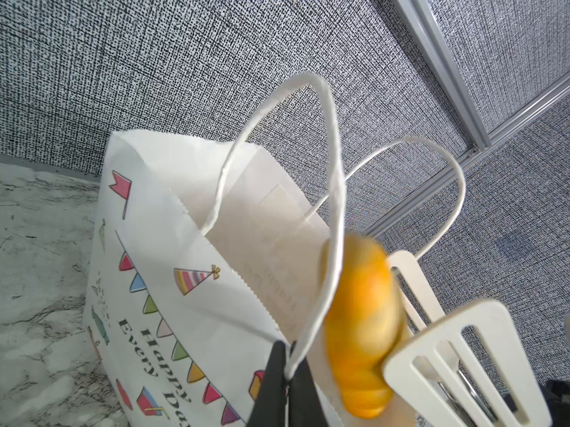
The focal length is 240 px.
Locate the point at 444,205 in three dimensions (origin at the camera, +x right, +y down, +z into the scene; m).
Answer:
(0.517, -0.025, 0.785)

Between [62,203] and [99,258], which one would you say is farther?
[62,203]

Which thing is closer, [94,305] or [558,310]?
[94,305]

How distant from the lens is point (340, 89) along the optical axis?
46.6 centimetres

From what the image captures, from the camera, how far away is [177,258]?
12.6 cm

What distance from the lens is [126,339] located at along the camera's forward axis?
17.0 centimetres

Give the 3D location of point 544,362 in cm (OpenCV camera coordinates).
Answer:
(62.2, 33.5, 57.8)

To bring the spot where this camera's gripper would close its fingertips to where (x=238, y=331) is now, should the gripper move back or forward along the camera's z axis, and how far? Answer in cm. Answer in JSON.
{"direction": "forward", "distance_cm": 1.8}

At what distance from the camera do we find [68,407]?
0.746 ft

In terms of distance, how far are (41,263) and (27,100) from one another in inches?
8.10

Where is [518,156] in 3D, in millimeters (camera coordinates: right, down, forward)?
(661, -153, 689)

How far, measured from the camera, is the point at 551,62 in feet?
1.955

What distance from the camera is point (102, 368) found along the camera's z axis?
0.259 metres

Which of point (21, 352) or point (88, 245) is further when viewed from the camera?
point (88, 245)

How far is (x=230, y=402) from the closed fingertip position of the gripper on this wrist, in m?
0.055

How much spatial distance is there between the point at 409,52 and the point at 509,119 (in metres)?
0.479

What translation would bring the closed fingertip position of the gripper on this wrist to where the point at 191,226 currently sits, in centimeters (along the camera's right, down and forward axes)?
(-4.5, -4.6, 2.7)

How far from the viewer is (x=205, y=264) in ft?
0.392

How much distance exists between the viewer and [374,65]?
0.451 meters

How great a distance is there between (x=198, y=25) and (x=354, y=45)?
0.837 feet

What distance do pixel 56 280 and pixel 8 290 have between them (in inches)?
1.50

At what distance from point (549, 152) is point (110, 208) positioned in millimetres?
968

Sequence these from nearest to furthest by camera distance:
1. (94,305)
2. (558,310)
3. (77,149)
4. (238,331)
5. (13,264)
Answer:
1. (238,331)
2. (94,305)
3. (13,264)
4. (77,149)
5. (558,310)

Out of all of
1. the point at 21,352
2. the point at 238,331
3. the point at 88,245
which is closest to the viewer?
the point at 238,331

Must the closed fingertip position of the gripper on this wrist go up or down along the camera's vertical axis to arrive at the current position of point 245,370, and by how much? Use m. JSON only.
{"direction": "down", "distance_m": 0.018}

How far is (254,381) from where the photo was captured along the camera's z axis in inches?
4.40

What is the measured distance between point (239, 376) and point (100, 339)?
0.183 metres
